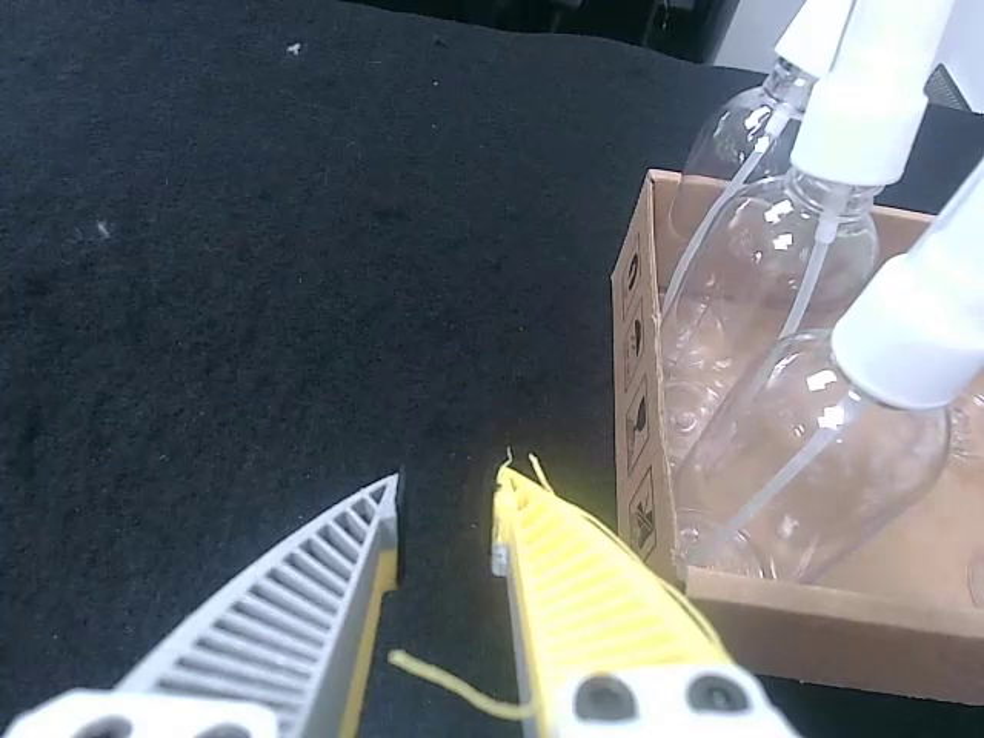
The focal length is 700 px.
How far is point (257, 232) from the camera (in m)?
0.288
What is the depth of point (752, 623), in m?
0.161
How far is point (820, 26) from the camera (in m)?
0.176
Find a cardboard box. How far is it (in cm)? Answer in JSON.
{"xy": [889, 623], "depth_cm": 15.1}
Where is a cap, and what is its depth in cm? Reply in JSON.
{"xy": [866, 108], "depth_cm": 14.6}
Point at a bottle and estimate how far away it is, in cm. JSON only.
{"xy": [787, 252], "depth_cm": 18.3}
